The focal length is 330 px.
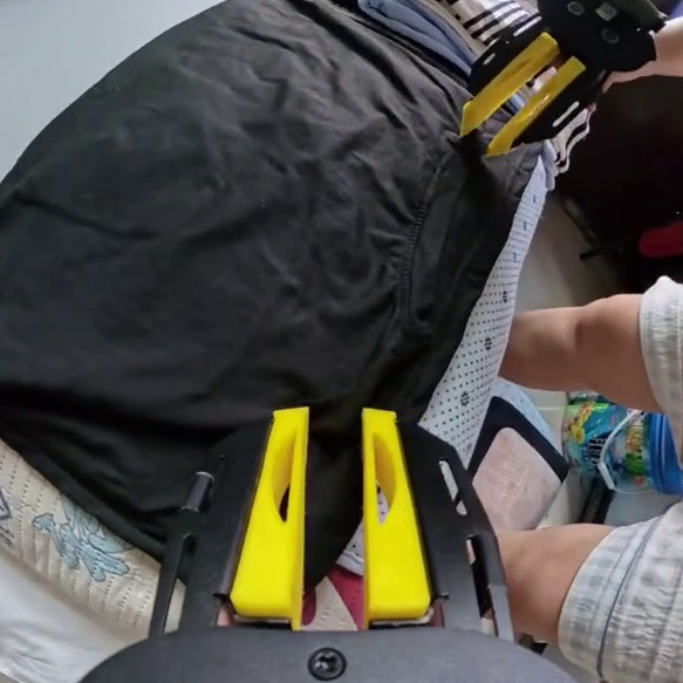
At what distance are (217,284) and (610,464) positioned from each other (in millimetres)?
1300

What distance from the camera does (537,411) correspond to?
1.022 m

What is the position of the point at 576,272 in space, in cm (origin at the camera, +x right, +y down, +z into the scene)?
(104.5, -35.4, 126.1)

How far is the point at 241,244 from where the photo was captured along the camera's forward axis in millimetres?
230

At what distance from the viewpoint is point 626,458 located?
804mm

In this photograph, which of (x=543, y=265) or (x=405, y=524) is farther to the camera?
(x=543, y=265)

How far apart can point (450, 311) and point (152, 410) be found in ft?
0.757

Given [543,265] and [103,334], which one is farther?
[543,265]

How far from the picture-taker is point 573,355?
1.529 ft

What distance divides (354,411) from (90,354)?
0.193m

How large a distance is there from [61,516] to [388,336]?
0.289 m

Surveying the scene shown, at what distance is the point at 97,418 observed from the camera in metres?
0.181

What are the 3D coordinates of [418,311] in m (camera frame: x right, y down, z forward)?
(0.057, -0.024, 0.243)

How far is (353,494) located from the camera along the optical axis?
213 mm

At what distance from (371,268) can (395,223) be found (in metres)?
0.050

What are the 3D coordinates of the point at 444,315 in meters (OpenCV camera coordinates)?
(0.081, -0.022, 0.254)

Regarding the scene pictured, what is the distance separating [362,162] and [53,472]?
347 mm

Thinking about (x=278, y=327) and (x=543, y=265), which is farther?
(x=543, y=265)

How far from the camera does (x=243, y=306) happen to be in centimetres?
22.6

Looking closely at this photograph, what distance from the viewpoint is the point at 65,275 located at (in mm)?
199

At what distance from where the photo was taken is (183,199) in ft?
0.758

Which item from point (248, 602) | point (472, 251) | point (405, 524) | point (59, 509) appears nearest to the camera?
point (248, 602)

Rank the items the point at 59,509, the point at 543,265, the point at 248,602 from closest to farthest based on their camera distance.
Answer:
the point at 248,602
the point at 59,509
the point at 543,265
